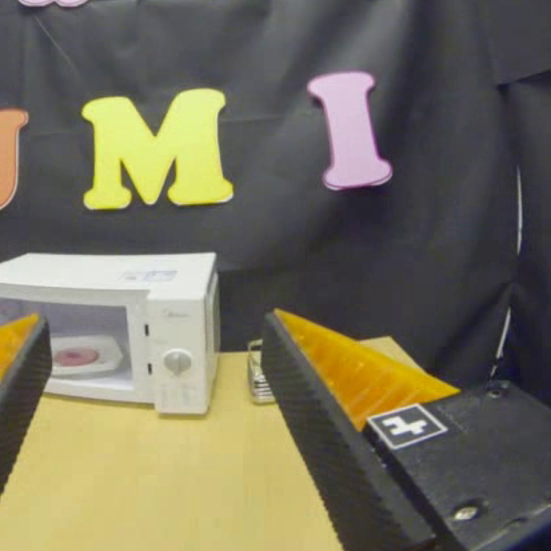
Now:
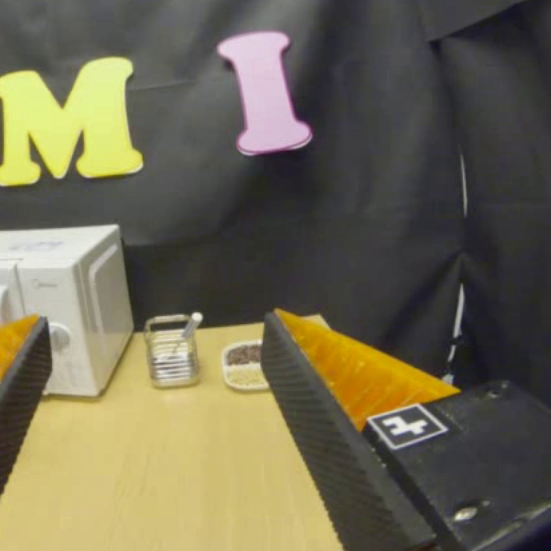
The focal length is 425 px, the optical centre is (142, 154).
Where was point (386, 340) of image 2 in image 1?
[436, 362]
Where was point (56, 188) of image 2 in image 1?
[146, 214]
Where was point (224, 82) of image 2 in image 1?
[313, 118]
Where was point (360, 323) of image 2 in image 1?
[417, 345]
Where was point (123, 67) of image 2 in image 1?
[216, 99]
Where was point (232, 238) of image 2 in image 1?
[313, 266]
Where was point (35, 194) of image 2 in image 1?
[124, 218]
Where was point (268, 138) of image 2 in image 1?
[353, 174]
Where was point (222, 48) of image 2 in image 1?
[312, 86]
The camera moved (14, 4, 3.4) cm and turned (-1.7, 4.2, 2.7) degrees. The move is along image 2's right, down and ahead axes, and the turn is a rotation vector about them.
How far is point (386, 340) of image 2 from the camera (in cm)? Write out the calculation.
In image 1: (436, 362)
Lens distortion: too large to triangulate
Estimated depth ~ 79.0 cm
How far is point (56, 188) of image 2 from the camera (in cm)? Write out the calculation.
In image 1: (146, 214)
Lens distortion: too large to triangulate
Estimated depth ~ 94.2 cm
